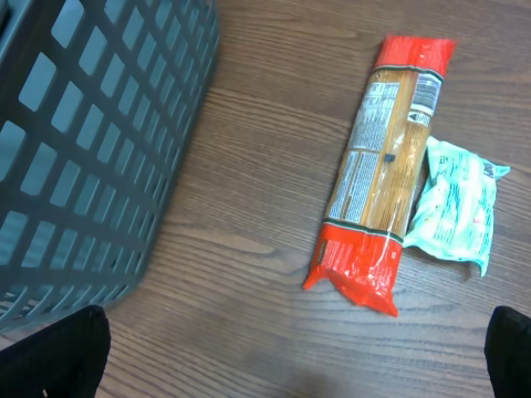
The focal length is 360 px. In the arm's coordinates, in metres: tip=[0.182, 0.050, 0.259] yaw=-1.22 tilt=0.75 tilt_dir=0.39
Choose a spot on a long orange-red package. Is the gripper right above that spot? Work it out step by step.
Long orange-red package: at (360, 244)
Where the gripper would land: (301, 314)
Error right in the picture ≈ 0.054 m
Error up in the picture ≈ 0.062 m
Picture right, in the arm's axes = (cos(yaw), sin(yaw)) = (cos(-1.22), sin(-1.22)) = (0.344, -0.939)
Picture up, in the arm's axes = (-sin(yaw), cos(yaw)) = (0.939, 0.344)
Move = error right · picture right + error up · picture up = 0.054 · (0.344, -0.939) + 0.062 · (0.939, 0.344) = (0.077, -0.029) m
New position = tip + move = (0.182, 0.050) + (0.077, -0.029) = (0.259, 0.021) m
Length of the move = √(0.077² + (-0.029)²) = 0.082 m
Lined up (within 0.02 m)? 0.082 ≥ 0.02, so no
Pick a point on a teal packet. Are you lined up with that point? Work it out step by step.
Teal packet: at (450, 231)
Where the gripper would land: (301, 314)
Error right in the picture ≈ 0.139 m
Error up in the picture ≈ 0.076 m
Picture right, in the arm's axes = (cos(yaw), sin(yaw)) = (cos(-1.22), sin(-1.22)) = (0.344, -0.939)
Picture up, in the arm's axes = (-sin(yaw), cos(yaw)) = (0.939, 0.344)
Move = error right · picture right + error up · picture up = 0.139 · (0.344, -0.939) + 0.076 · (0.939, 0.344) = (0.119, -0.104) m
New position = tip + move = (0.182, 0.050) + (0.119, -0.104) = (0.301, -0.054) m
Length of the move = √(0.119² + (-0.104)²) = 0.158 m
Lined up (within 0.02 m)? 0.158 ≥ 0.02, so no
